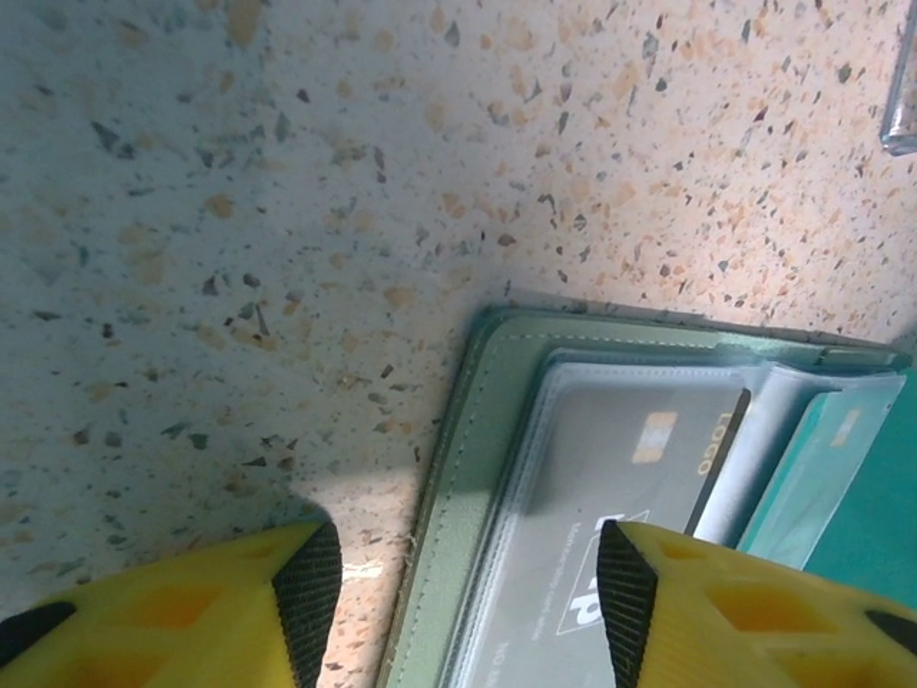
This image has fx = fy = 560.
When pixel columns are numbered from the left, which object has the smaller column index, the teal credit card at <841, 422> or the dark grey credit card at <628, 450>? -> the dark grey credit card
To make the dark grey credit card at <628, 450> bump the teal credit card at <841, 422> by a sideways shove, should the shove go rightward or leftward, as the camera sees it? -> rightward
